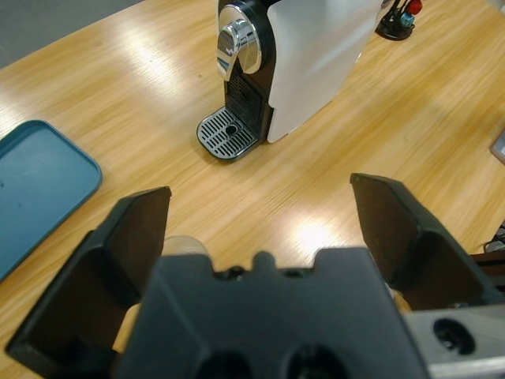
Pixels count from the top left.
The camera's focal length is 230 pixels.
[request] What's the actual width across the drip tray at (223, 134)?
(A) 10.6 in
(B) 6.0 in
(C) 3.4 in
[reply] C
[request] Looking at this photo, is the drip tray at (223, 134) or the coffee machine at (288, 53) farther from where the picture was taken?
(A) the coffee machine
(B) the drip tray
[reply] B
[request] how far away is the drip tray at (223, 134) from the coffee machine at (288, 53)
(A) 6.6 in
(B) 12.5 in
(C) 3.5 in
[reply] A
